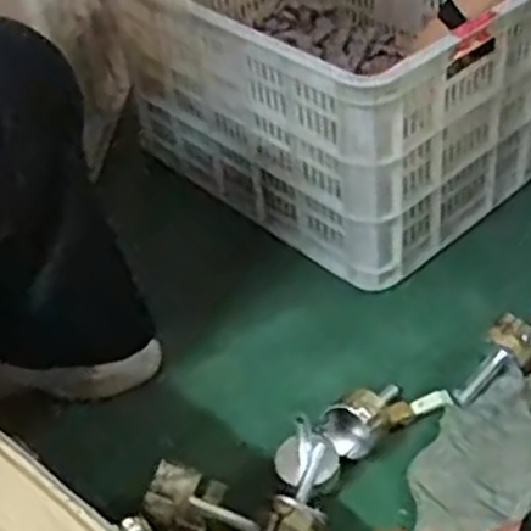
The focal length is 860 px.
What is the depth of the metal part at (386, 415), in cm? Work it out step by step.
Opposite edges: (338, 456), (447, 390)
True size ≈ 13.3 cm
Size in the image = √((447 − 338)² + (456 − 390)²) = 127 px
Depth = focal length × true size ÷ size in the image = 860 × 13.3 ÷ 127 = 90.1 cm
